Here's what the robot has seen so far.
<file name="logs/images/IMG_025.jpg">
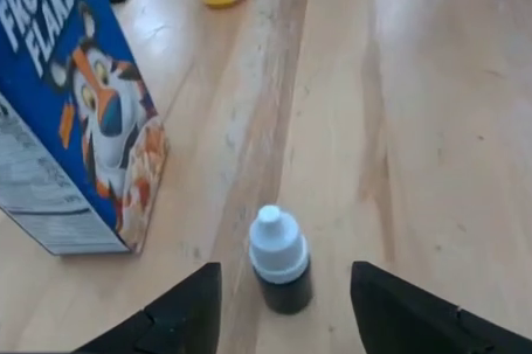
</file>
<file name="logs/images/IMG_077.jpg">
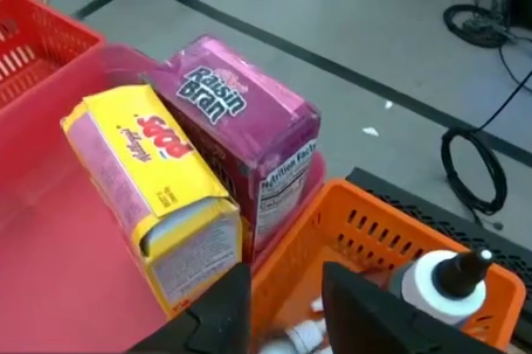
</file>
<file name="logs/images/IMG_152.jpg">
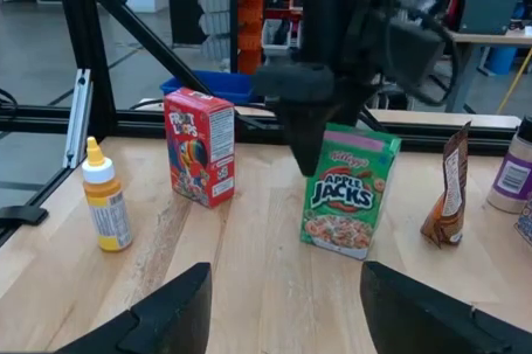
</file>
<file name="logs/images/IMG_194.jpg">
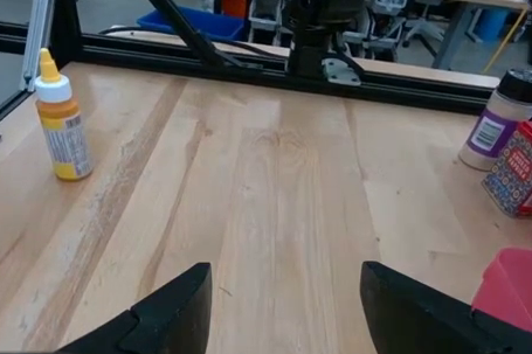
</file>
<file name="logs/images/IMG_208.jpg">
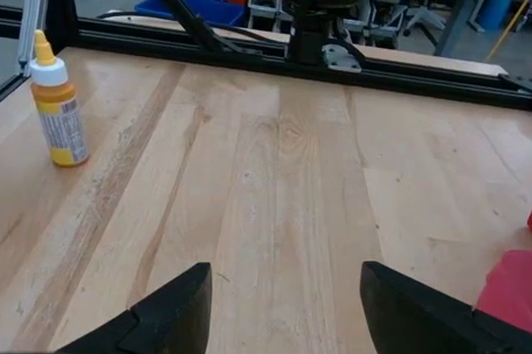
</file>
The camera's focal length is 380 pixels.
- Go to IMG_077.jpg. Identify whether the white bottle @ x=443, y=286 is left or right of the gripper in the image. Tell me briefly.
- Hmm, right.
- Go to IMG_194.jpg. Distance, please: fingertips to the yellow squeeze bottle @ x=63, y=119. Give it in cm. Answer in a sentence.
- The yellow squeeze bottle @ x=63, y=119 is 29.3 centimeters away.
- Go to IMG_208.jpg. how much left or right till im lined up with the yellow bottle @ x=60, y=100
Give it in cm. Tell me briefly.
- Just about 17.1 centimeters to the left.
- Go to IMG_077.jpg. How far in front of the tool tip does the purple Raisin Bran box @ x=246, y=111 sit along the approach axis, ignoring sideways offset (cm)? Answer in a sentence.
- The purple Raisin Bran box @ x=246, y=111 is 5.7 centimeters ahead.
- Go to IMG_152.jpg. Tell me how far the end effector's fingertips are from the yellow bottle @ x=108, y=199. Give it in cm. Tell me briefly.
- About 28.8 centimeters.
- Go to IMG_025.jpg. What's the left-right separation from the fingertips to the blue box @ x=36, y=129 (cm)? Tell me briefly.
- Should be 7.0 centimeters to the left.
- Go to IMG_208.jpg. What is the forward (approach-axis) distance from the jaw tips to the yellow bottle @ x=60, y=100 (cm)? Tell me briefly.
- Roughly 23.5 centimeters.
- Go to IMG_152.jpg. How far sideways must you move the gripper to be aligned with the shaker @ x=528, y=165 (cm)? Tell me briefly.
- Best guess: 30.4 centimeters to the right.
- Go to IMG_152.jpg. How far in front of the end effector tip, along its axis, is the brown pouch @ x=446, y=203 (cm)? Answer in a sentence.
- The brown pouch @ x=446, y=203 is 25.5 centimeters ahead.
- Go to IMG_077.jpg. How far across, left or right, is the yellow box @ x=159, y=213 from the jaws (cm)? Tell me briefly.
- Looks like 3.9 centimeters to the left.
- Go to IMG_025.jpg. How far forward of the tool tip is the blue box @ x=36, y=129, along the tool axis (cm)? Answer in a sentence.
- The blue box @ x=36, y=129 is 1.1 centimeters ahead.
